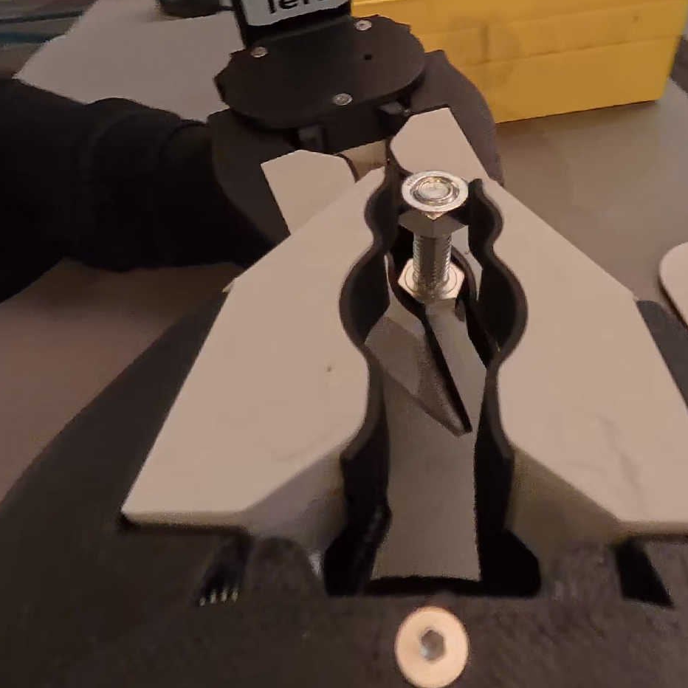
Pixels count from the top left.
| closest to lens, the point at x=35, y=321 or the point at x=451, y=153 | the point at x=451, y=153 |
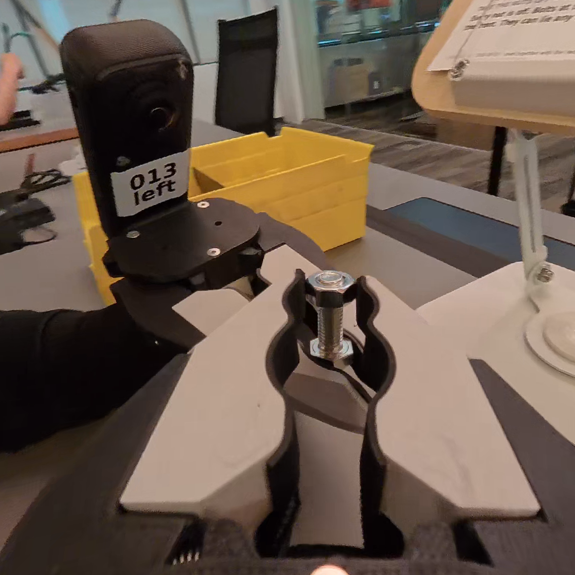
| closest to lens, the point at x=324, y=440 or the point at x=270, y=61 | the point at x=324, y=440 |
